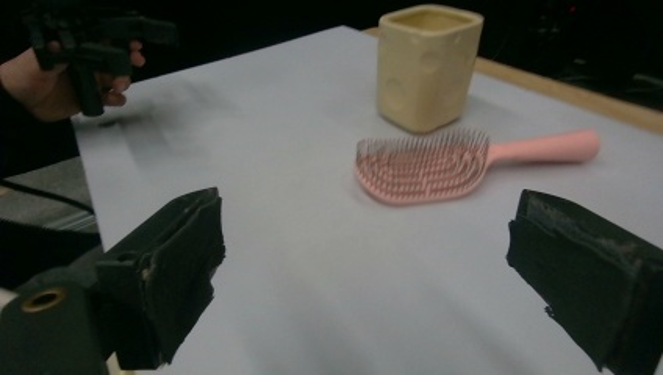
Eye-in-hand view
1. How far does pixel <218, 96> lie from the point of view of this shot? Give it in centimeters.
About 47.9 centimetres
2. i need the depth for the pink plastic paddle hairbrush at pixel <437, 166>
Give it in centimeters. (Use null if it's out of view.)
About 31.4 centimetres
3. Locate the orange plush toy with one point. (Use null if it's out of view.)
null
